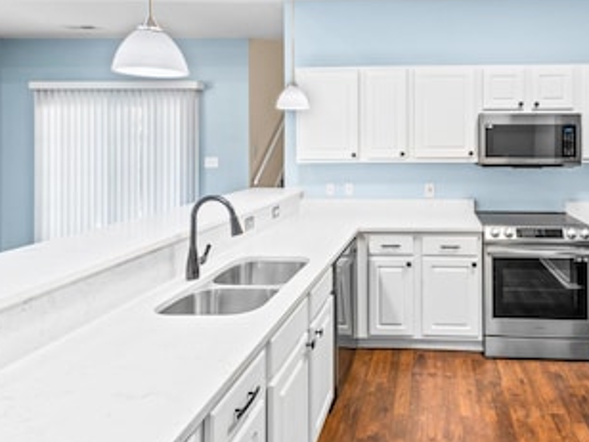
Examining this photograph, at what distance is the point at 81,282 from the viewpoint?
175 centimetres

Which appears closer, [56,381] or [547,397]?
[56,381]

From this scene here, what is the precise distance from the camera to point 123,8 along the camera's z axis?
451 cm

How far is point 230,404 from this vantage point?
135cm

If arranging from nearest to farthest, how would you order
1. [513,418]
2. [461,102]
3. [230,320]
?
[230,320], [513,418], [461,102]

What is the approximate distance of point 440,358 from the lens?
3.27 m

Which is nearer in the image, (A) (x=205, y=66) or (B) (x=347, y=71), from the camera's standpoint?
(B) (x=347, y=71)

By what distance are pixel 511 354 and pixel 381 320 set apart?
91 centimetres

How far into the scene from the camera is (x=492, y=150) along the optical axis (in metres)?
3.24

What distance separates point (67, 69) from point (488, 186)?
191 inches

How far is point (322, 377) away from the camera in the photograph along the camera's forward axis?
241 cm

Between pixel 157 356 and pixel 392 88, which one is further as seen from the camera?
pixel 392 88

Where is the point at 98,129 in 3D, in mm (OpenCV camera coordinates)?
(-2023, -1061, 5917)

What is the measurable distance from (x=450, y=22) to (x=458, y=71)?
0.58m

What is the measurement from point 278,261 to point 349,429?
928mm

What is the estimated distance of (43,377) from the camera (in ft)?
4.54

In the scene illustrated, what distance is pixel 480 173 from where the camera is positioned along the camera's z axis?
3.66 meters

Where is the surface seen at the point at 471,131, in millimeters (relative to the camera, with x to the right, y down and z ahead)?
(1328, -668, 3362)

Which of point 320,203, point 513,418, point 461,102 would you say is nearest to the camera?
point 513,418

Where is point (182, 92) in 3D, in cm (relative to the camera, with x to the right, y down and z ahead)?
(-114, -143, 561)

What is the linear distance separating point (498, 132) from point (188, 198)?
3640 millimetres

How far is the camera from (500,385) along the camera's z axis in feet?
9.30

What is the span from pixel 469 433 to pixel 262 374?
1.39 meters
